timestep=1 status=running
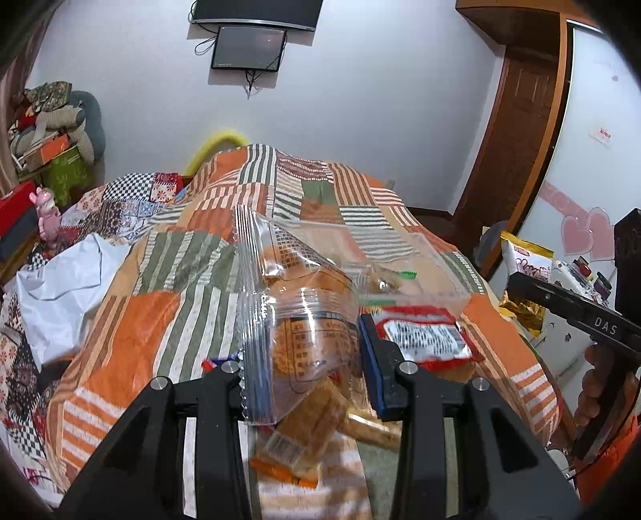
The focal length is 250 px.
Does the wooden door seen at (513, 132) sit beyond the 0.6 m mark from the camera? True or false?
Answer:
true
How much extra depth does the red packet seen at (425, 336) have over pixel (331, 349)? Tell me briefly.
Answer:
It's 0.11 m deeper.
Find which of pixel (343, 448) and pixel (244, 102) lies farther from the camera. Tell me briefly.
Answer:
It would be pixel (244, 102).
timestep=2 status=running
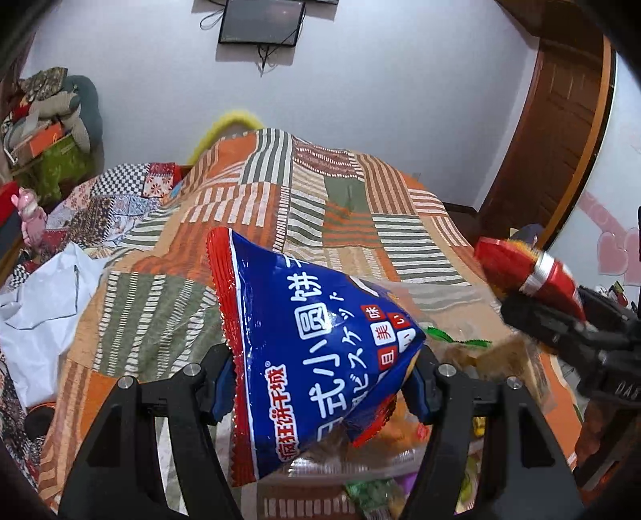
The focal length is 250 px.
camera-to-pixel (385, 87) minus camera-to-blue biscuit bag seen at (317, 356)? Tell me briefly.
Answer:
That's about 1.11 m.
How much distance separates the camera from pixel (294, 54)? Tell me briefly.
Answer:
Approximately 0.95 m.
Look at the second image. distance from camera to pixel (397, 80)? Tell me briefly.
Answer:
Around 1.14 m.
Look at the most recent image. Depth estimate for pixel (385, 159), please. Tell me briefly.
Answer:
Maybe 1.54 m.
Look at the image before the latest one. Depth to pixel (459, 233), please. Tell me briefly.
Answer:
2.13 m.
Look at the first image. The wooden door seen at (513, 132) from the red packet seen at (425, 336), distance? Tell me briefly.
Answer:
About 2.24 m apart.
